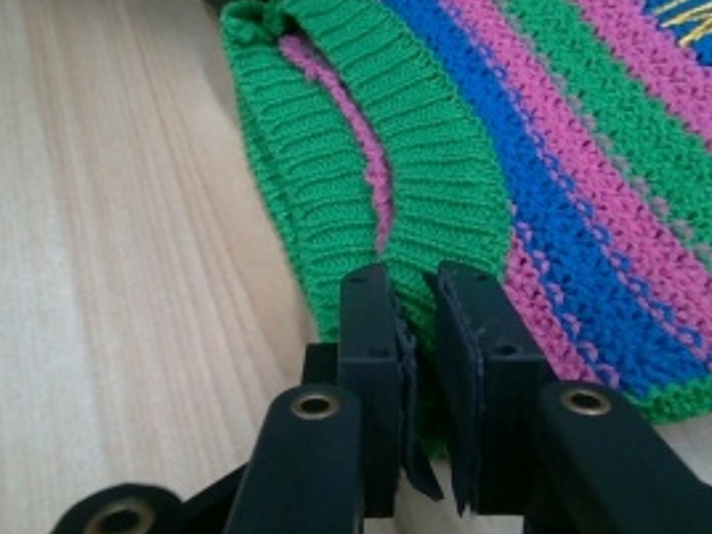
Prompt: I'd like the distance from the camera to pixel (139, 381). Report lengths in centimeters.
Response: ~11.3 cm

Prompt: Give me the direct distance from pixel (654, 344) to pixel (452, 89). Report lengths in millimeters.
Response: ~77 mm

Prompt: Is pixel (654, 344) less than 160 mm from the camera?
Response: yep

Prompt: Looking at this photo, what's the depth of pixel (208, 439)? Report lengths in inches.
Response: ~4.2 in

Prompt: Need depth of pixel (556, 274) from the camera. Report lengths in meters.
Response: ~0.107 m

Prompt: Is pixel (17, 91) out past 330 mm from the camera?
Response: nope

